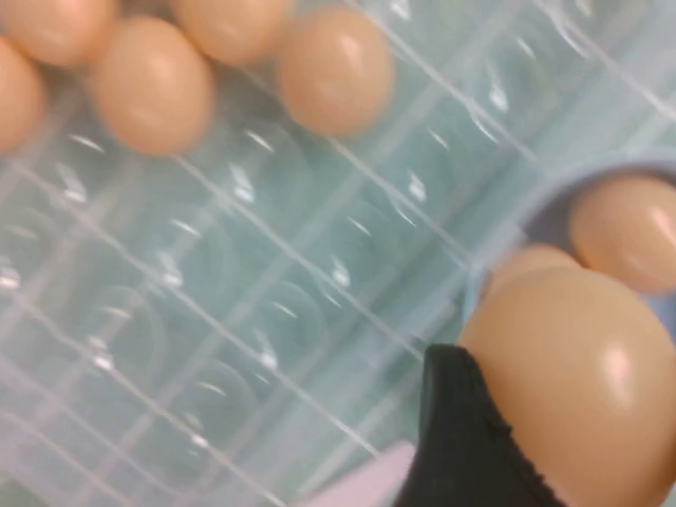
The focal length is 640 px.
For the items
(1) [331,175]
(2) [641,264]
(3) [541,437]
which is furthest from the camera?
(1) [331,175]

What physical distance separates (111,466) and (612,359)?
0.244m

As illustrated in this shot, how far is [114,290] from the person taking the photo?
0.279m

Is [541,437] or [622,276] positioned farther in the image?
[622,276]

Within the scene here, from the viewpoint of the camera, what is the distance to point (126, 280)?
0.278 meters

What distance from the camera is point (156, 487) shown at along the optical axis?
288mm

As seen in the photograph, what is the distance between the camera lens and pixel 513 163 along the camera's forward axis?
0.259m

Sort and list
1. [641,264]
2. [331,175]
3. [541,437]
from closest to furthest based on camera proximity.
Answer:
1. [541,437]
2. [641,264]
3. [331,175]

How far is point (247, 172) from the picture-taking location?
26.8 cm

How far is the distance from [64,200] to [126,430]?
105 mm

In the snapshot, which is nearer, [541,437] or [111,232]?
[541,437]

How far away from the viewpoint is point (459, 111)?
0.259m

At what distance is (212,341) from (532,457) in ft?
0.623

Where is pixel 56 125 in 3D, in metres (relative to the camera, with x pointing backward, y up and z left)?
(-0.272, 0.058, 0.116)

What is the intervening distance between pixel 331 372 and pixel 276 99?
11.7 cm

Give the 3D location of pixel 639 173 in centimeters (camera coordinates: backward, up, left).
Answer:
(-23.7, 3.3, -11.3)

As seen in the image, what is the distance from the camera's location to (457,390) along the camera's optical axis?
9.4 cm

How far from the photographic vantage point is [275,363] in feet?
0.904

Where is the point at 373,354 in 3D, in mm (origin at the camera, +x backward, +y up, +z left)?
(-271, -39, -18)

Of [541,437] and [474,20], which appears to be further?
[474,20]

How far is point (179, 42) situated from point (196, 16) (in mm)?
16

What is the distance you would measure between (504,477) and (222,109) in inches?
8.81

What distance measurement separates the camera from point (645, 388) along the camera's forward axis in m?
0.109
